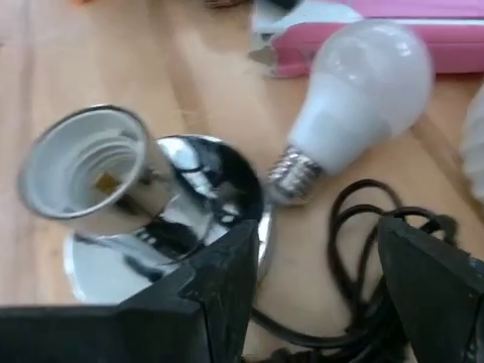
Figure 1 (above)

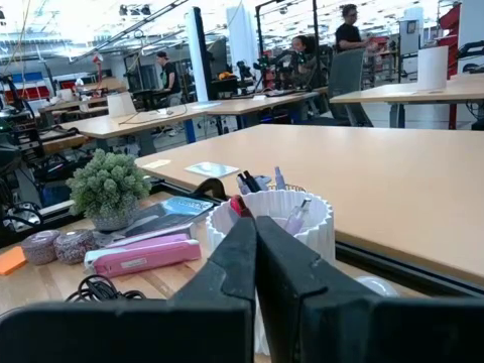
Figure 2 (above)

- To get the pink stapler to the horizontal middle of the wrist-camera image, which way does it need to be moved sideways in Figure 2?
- Right.
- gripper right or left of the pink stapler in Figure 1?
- Left.
